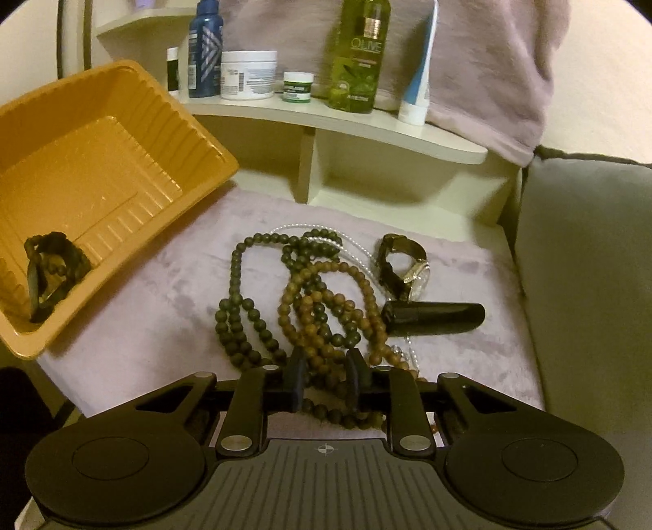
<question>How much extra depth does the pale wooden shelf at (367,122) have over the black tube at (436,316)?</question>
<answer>About 5.0 cm.</answer>
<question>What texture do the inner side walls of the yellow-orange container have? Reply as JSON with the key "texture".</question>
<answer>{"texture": "ribbed"}</answer>
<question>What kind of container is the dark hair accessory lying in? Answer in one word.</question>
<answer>Basket</answer>
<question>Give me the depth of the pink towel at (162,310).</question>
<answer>About 19.1 cm.</answer>
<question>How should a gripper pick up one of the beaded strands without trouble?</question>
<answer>Grip a free section of one strand and lift slowly so it doesn't snag on the others.</answer>
